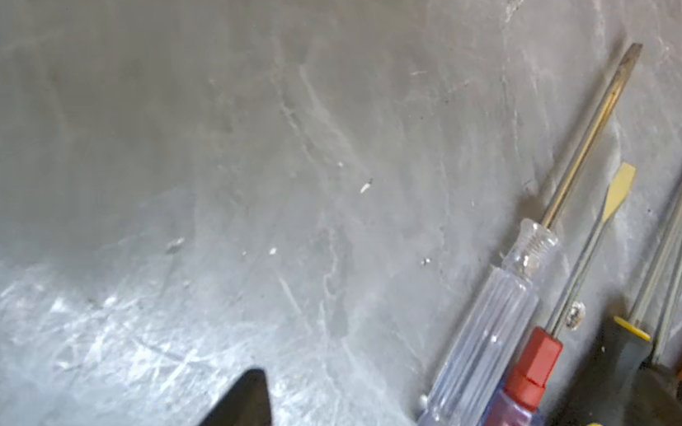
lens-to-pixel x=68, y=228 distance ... 145 mm
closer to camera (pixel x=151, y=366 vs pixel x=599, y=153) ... pixel x=151, y=366
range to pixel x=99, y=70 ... 136 mm
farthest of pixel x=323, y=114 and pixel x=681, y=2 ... pixel x=681, y=2
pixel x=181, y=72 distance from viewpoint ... 141 mm
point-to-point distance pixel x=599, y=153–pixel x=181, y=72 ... 144 mm
